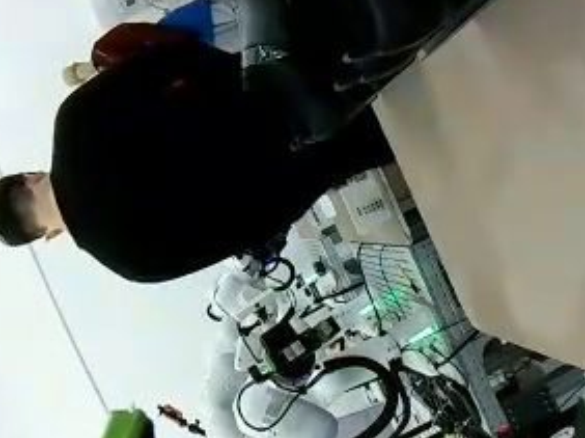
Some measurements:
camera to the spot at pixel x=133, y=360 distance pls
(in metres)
Approx. 4.797 metres.
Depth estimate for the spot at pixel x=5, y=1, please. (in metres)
Approx. 4.382 metres.
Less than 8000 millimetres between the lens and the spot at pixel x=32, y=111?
Yes.
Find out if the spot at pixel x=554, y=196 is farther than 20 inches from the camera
Yes.
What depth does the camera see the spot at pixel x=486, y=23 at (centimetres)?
Approx. 64.0 centimetres.
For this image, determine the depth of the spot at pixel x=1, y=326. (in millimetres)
Approx. 4458 millimetres.
